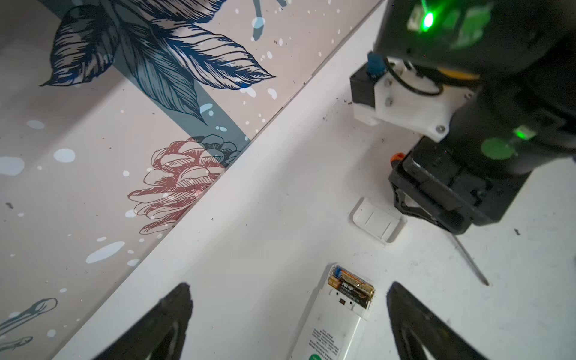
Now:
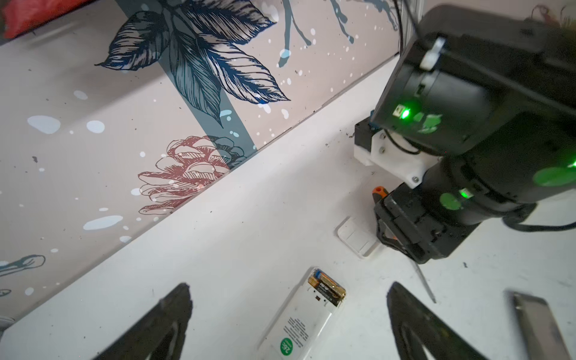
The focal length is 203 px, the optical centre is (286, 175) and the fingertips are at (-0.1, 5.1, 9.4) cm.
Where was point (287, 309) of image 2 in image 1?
[310, 319]
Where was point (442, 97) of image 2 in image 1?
out of view
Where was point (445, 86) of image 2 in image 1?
out of view
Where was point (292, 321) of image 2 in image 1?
[317, 334]
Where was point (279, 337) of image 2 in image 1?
[306, 354]
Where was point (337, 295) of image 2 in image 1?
[365, 294]
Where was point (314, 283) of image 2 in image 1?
[335, 283]
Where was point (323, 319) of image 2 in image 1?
[352, 327]
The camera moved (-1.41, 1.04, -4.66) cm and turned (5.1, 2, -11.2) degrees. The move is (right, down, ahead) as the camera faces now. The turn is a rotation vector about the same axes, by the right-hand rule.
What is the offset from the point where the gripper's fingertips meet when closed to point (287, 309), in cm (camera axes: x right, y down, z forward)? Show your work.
Match in image 1: (310, 319)
Lens distortion: small
With the camera's turn undone = (310, 319) rotated by (-5.1, -2, 11.2) degrees = (272, 349)
Disparity in y = 349 - 309 = 40 px
Pixels from centre = 349 - 175 = 174 px
Depth = (focal length * move down - pixels from centre * move ahead) / disparity = (203 * 1.04 - 174 * (-4.66)) / 40 = (211.12 - (-810.84)) / 40 = 1021.96 / 40 = 25.5 cm
Right of the camera ~ 0.1 cm
Down from the camera ~ 15.7 cm
Offset = (right, down, depth) - fingertips = (0.1, 15.7, 25.5) - (-0.1, 5.1, 9.4) = (0.2, 10.6, 16.1) cm
Between the fingers? no
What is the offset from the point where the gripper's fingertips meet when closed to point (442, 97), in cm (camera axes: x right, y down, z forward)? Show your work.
Match in image 1: out of view, so can't triangulate
Depth ~ 11.4 cm
Right of the camera ~ 8.8 cm
Down from the camera ~ -4.1 cm
Offset = (right, down, depth) - fingertips = (8.8, -4.1, 11.4) - (-0.1, 5.1, 9.4) = (8.9, -9.2, 2.0) cm
Between the fingers? no
